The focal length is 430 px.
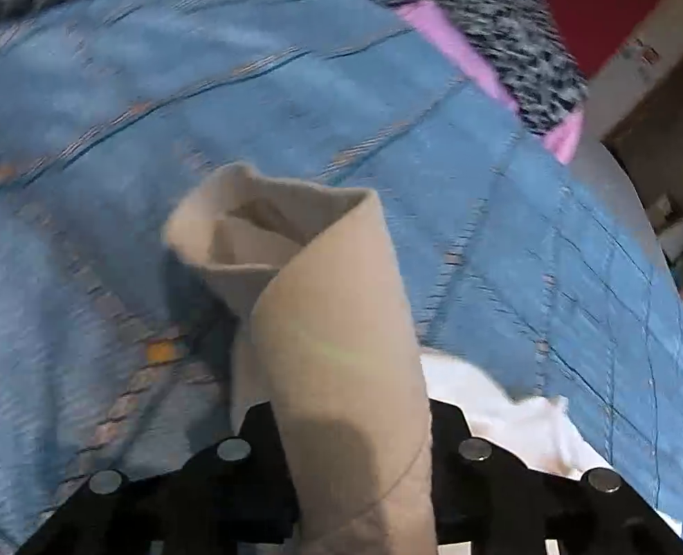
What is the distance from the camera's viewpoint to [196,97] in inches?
11.81

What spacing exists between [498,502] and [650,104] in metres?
4.818

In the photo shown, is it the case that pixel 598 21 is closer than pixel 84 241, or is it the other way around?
pixel 84 241

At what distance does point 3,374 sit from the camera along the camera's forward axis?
128 millimetres

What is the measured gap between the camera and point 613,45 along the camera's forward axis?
2.512 m

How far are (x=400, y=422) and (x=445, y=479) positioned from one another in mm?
16

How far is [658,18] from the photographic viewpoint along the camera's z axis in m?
2.404

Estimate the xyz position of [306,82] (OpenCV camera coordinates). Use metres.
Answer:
(-0.035, -0.196, 0.395)

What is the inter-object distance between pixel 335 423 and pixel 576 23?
11.968 ft

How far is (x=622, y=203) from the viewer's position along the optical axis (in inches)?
71.88

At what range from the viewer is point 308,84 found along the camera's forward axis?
394 millimetres

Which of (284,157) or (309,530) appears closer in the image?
(309,530)

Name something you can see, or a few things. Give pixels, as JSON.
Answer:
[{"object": "pants", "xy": [329, 309]}]

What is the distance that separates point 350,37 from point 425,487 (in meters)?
0.600

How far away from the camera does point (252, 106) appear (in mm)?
332

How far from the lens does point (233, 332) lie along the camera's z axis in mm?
207

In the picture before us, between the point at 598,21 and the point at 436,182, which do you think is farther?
the point at 598,21

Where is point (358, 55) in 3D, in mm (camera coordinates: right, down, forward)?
(21, -300, 518)
